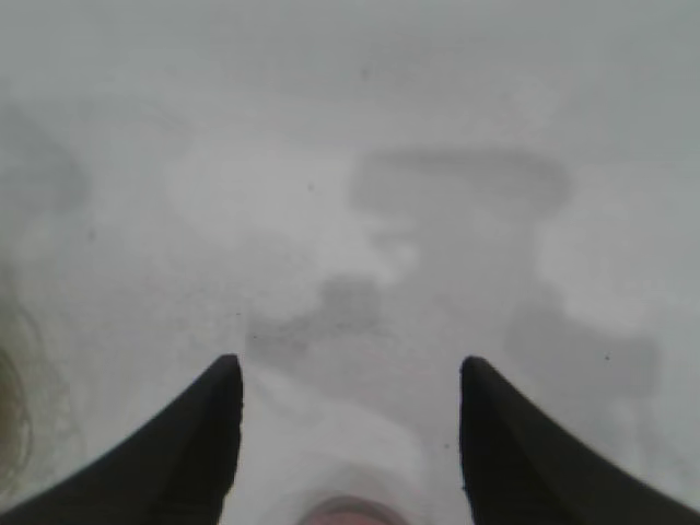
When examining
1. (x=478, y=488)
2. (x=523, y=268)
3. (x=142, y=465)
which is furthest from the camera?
(x=523, y=268)

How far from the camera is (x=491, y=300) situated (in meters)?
0.219

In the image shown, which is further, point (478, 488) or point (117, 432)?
point (117, 432)

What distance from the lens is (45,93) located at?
0.834 feet

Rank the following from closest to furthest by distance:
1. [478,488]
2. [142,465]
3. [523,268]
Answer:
[142,465] < [478,488] < [523,268]

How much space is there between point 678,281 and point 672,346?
0.024 m

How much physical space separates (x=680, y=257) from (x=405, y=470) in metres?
0.132

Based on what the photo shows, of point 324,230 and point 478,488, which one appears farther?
point 324,230

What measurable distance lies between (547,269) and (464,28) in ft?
0.322

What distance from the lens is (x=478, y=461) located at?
107 mm

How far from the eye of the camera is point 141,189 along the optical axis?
0.806 feet

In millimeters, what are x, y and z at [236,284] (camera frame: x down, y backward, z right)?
(15, -238, -50)

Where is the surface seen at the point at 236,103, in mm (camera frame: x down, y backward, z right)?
(-62, -236, -49)

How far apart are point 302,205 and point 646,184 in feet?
0.430

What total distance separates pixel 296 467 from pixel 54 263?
14.1 centimetres

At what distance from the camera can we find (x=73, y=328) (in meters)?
0.253

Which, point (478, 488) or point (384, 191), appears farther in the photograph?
point (384, 191)

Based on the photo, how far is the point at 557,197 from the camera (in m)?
0.213

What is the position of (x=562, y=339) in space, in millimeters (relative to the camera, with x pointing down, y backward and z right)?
(34, -214, 79)

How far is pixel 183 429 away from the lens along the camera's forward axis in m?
0.089

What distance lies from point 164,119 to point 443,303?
0.142m

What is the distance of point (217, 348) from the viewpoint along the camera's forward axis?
0.790ft

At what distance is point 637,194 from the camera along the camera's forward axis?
20.8cm
